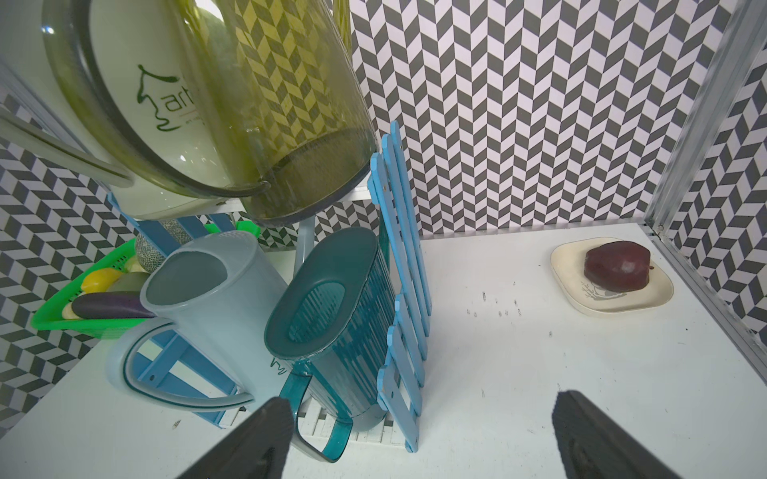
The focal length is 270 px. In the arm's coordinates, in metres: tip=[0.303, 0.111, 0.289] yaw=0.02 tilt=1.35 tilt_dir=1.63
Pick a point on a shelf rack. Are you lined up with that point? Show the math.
Shelf rack: pixel (404, 269)
Where the gripper would land if lowered vertically: below the picture
Error right in the picture: about -0.009 m
Error up in the picture: about 0.172 m
Picture right, in the arm's axes = (cos(yaw), sin(yaw)) = (cos(0.02), sin(0.02)) = (1.000, 0.020)
Picture up, in the arm's axes = (-sin(yaw), cos(yaw)) = (-0.020, 1.000)
Move = error right * picture right + error up * picture up = -0.009 * (1.000, 0.020) + 0.172 * (-0.020, 1.000) = (-0.012, 0.172) m
Target = tip + move = (0.303, 0.111) + (-0.012, 0.172) = (0.291, 0.283) m
Length of the move = sqrt((-0.012)^2 + 0.172^2) = 0.172 m
Lined up (within 0.02 m)? 0.172 >= 0.02, so no
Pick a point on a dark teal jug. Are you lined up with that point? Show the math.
Dark teal jug: pixel (344, 323)
Where the gripper would land if lowered vertically: below the picture
Error right in the picture: about -0.062 m
Error up in the picture: about 0.100 m
Picture right, in the arm's axes = (cos(yaw), sin(yaw)) = (cos(0.02), sin(0.02)) = (1.000, 0.020)
Picture up, in the arm's axes = (-sin(yaw), cos(yaw)) = (-0.020, 1.000)
Move = error right * picture right + error up * picture up = -0.062 * (1.000, 0.020) + 0.100 * (-0.020, 1.000) = (-0.064, 0.099) m
Target = tip + move = (0.303, 0.111) + (-0.064, 0.099) = (0.239, 0.210) m
Length of the move = sqrt((-0.064)^2 + 0.099^2) = 0.118 m
Lined up (within 0.02 m)? 0.118 >= 0.02, so no
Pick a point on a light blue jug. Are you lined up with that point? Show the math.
Light blue jug: pixel (215, 307)
Where the gripper would land if lowered vertically: below the picture
Error right in the picture: about -0.177 m
Error up in the picture: about 0.113 m
Picture right, in the arm's axes = (cos(yaw), sin(yaw)) = (cos(0.02), sin(0.02)) = (1.000, 0.020)
Picture up, in the arm's axes = (-sin(yaw), cos(yaw)) = (-0.020, 1.000)
Move = error right * picture right + error up * picture up = -0.177 * (1.000, 0.020) + 0.113 * (-0.020, 1.000) = (-0.179, 0.109) m
Target = tip + move = (0.303, 0.111) + (-0.179, 0.109) = (0.124, 0.220) m
Length of the move = sqrt((-0.179)^2 + 0.109^2) = 0.210 m
Lined up (within 0.02 m)? 0.210 >= 0.02, so no
